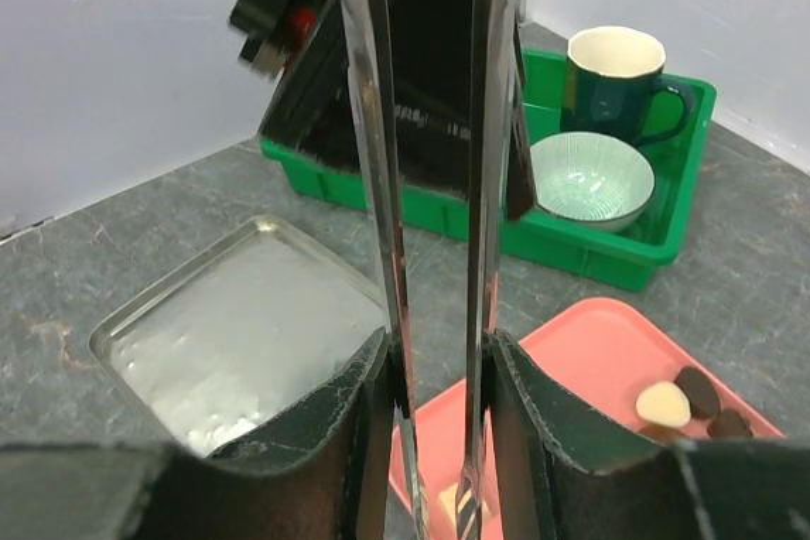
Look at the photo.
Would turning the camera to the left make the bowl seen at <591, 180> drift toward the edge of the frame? Yes
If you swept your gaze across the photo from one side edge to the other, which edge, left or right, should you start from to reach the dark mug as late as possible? Left
